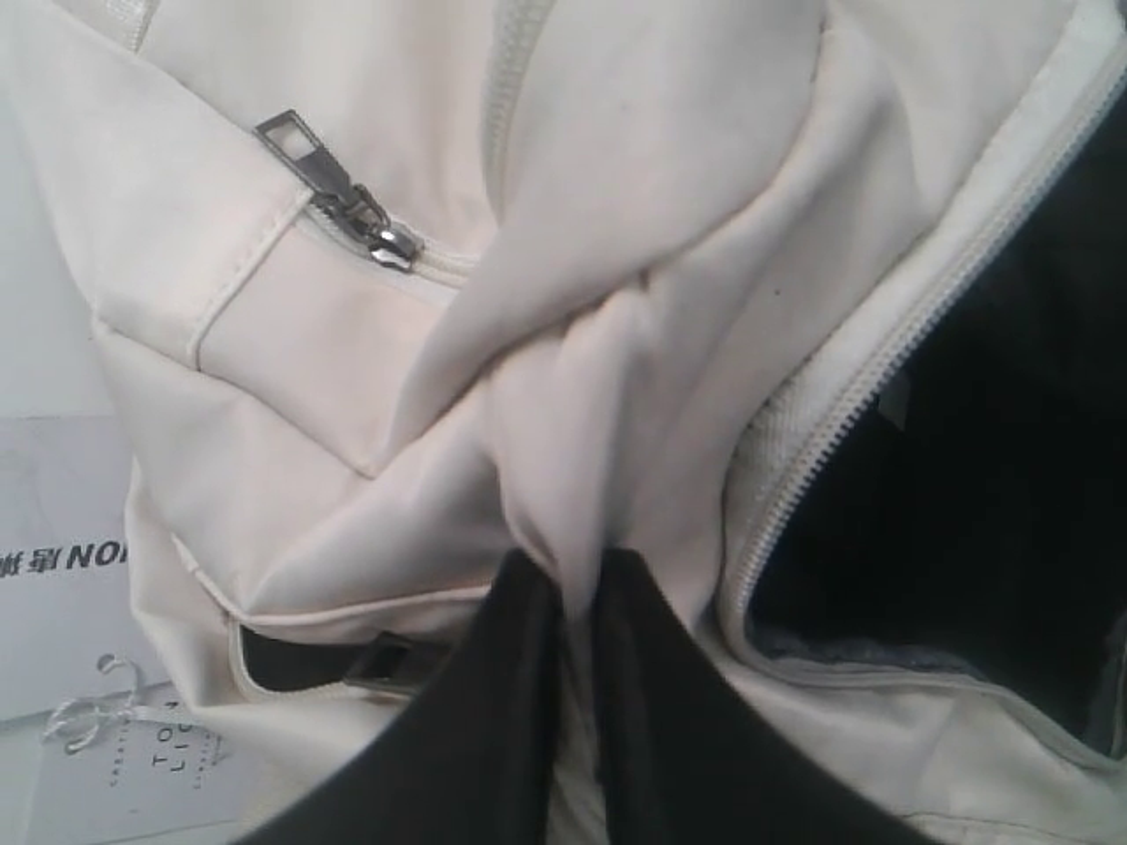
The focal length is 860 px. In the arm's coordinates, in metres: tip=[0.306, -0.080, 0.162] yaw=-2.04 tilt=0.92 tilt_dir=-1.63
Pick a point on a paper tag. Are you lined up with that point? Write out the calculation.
Paper tag: pixel (71, 583)
Where the gripper would land if it went straight down: (281, 542)
Offset right in the image ≈ -0.007 m
Offset up in the image ≈ -0.020 m
Image right, in the arm's axes = (cos(yaw), sin(yaw)) = (cos(-2.04), sin(-2.04)) = (-0.452, -0.892)
Image up, in the arm's axes = (-sin(yaw), cos(yaw)) = (0.892, -0.452)
Move = offset right * image right + offset up * image up = -0.007 * (-0.452, -0.892) + (-0.020) * (0.892, -0.452) = (-0.015, 0.015) m
Target = tip + move = (0.306, -0.080) + (-0.015, 0.015) = (0.291, -0.065) m
Length of the move = sqrt((-0.015)^2 + 0.015^2) = 0.021 m
Lined up (within 0.02 m)? 0.021 >= 0.02, so no
